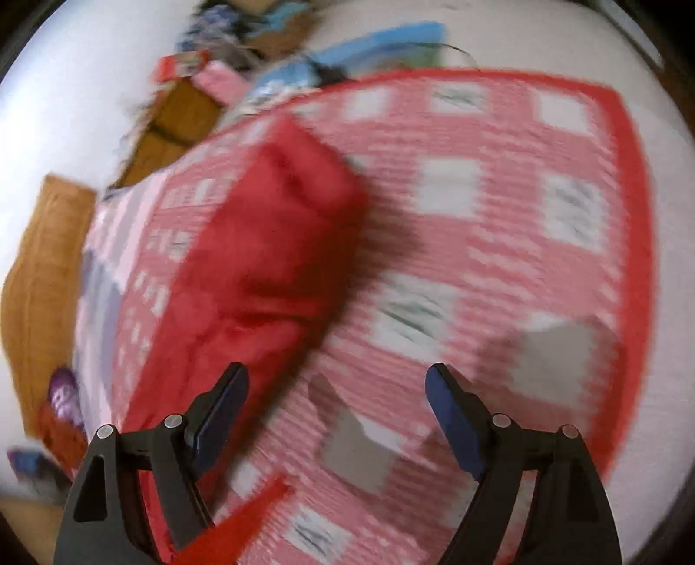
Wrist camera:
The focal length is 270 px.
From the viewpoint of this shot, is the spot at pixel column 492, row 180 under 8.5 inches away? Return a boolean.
True
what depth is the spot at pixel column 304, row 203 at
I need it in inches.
About 5.2 inches.
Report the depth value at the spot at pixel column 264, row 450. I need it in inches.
About 6.2 inches.
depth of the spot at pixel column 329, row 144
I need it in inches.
About 7.5 inches.
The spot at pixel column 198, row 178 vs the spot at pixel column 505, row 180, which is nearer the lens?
The spot at pixel column 505, row 180.
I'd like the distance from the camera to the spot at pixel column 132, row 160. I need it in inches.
About 43.9 inches.
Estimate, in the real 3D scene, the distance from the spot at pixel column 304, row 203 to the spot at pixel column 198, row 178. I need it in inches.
About 11.9 inches.
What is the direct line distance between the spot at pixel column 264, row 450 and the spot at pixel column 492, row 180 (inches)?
About 8.7 inches.
